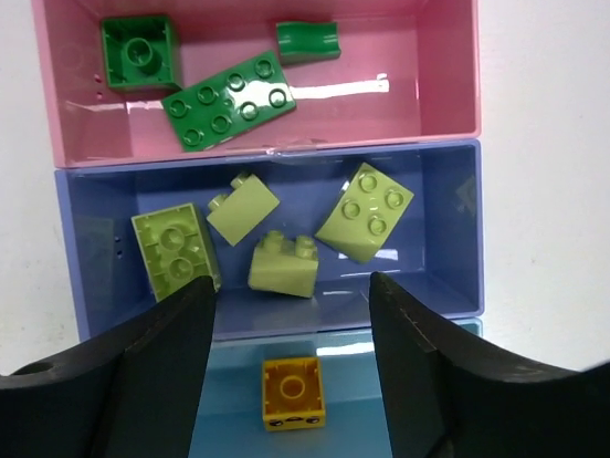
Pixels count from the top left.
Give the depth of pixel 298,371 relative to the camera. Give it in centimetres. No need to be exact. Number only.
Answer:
24
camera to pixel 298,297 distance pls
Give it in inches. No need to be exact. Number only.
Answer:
9
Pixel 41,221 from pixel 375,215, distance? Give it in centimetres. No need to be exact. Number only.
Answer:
18
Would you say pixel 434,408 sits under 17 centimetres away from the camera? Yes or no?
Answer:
yes
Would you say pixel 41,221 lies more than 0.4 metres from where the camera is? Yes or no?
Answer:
no
